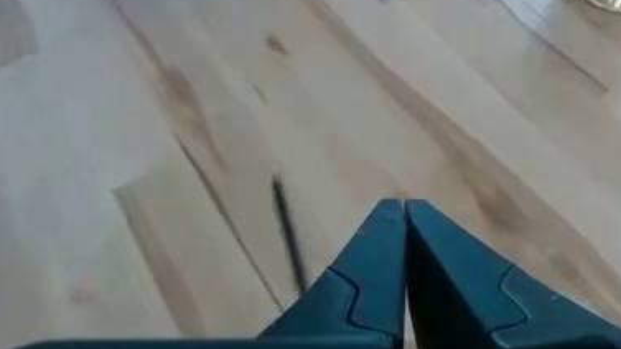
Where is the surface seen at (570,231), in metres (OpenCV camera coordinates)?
(0.135, 0.030, 0.268)

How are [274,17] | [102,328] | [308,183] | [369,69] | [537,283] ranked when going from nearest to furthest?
[537,283] < [102,328] < [308,183] < [369,69] < [274,17]

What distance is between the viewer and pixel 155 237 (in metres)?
0.289

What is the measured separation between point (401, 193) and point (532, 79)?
11.6 centimetres

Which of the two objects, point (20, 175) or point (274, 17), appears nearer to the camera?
point (20, 175)

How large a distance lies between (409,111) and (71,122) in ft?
0.660

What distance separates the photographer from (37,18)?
378 mm

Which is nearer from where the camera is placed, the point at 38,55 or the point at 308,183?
the point at 308,183

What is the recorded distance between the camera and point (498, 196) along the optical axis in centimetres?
28.2

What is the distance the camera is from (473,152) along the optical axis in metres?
0.296

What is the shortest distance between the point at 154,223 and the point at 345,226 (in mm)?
101

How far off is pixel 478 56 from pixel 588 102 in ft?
0.238

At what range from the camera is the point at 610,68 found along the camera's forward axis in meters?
0.317

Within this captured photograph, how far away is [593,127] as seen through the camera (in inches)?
11.67

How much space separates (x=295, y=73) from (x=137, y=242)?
0.135 m

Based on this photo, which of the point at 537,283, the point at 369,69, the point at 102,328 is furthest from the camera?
the point at 369,69

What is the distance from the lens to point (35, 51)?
362mm

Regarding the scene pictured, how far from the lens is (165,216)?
0.966 ft

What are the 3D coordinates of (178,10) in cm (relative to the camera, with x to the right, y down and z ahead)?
(-9.0, -11.3, 37.1)

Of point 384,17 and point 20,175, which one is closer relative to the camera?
point 20,175

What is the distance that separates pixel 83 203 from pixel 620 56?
33.3 centimetres

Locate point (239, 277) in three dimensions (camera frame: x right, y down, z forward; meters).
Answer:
(-0.034, 0.050, 0.274)

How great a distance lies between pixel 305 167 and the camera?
0.301 m
